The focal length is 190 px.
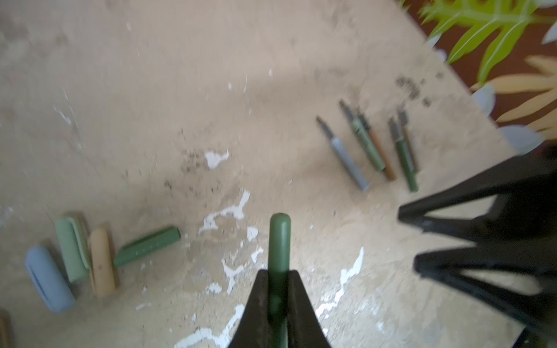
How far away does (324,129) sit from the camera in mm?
294

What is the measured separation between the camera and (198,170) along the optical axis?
0.237 meters

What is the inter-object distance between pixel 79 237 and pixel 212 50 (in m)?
0.275

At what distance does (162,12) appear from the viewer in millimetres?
304

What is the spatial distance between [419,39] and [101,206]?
64.2cm

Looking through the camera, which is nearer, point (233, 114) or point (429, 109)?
point (233, 114)

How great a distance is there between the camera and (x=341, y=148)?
283 millimetres

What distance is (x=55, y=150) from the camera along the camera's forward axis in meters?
0.210

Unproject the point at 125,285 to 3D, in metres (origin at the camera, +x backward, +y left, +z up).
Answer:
(-0.186, 0.145, -0.101)

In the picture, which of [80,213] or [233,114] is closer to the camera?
[80,213]

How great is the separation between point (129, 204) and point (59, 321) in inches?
4.00

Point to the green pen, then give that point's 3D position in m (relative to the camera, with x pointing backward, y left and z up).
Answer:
(279, 241), at (-0.089, -0.001, -0.029)

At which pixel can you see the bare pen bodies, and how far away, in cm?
(370,148), 29.8 cm

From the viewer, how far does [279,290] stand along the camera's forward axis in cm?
8.6

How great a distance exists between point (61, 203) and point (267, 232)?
0.212m

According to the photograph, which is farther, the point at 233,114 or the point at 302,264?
the point at 233,114

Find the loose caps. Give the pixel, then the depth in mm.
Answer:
(102,262), 179 mm

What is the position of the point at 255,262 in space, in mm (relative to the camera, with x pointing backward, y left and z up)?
(-218, 24, -95)

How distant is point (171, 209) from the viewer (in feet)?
0.709

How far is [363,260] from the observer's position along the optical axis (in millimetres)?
247
